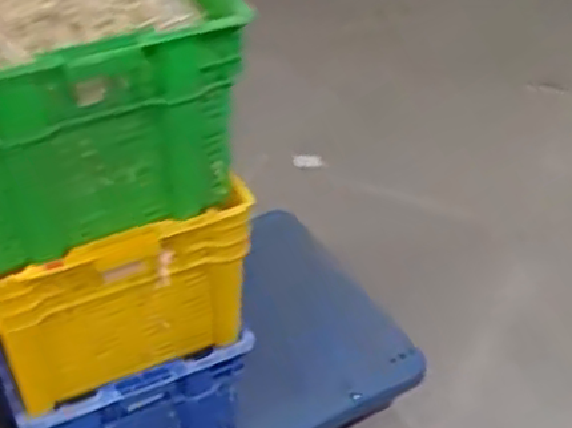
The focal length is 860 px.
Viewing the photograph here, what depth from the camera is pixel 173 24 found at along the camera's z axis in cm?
106.2

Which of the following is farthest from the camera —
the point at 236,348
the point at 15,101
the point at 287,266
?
the point at 287,266

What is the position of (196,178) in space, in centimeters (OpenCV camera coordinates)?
(-12.6, -4.9, 120.6)

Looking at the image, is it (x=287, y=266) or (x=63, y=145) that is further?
(x=287, y=266)

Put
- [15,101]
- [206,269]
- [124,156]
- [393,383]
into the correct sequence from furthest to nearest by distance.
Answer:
[393,383] → [206,269] → [124,156] → [15,101]

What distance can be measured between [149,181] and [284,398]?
2.576ft

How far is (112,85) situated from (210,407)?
752 millimetres

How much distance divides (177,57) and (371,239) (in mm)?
1579

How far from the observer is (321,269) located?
6.726 ft

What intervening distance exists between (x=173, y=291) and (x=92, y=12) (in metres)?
0.471

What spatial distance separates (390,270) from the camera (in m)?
2.500

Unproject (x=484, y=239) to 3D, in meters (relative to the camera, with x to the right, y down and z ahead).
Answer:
(0.567, 0.074, 2.499)

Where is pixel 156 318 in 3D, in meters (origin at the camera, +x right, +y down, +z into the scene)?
(-0.210, 0.169, 1.388)

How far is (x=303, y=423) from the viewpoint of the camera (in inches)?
69.62

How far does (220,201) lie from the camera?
4.099 ft

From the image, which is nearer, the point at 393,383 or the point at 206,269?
the point at 206,269

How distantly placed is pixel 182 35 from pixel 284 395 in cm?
97.7

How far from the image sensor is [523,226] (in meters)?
2.515

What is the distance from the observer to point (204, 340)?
1454 millimetres

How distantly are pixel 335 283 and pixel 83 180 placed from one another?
3.305 feet

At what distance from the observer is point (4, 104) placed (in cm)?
96.2

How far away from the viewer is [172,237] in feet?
4.024

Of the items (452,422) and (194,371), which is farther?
(452,422)
